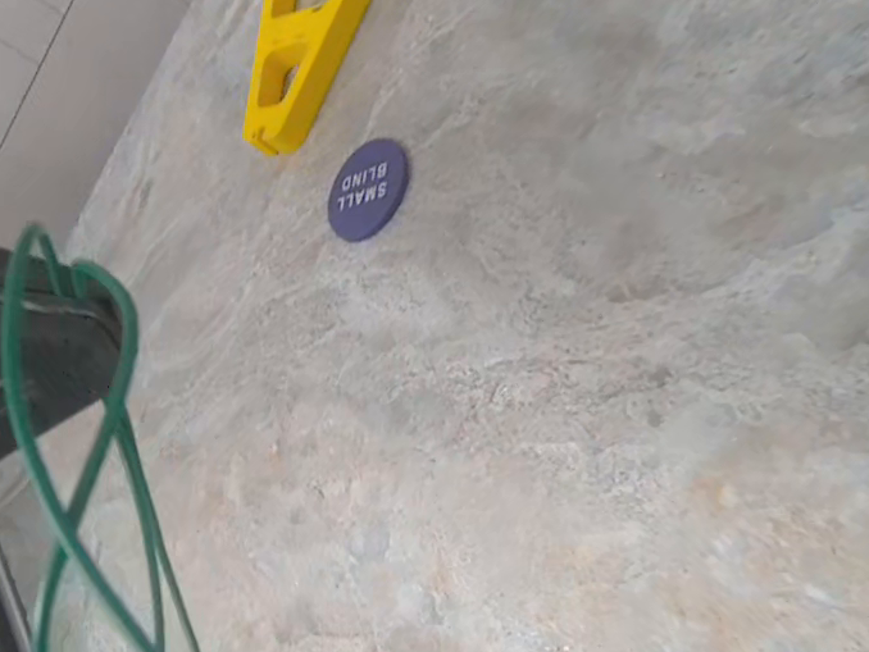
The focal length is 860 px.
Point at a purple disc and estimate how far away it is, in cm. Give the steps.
Pixel: (371, 182)
Edge pixels: (343, 239), (391, 143)
Apparent size = √((391 − 343)² + (239 − 143)²) = 107 px
True size ≈ 4.9 cm
Depth = focal length × true size ÷ apparent size = 860 × 4.9 ÷ 107 = 39.4 cm
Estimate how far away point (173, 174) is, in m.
0.560
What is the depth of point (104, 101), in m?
0.701
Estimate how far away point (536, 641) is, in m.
0.291
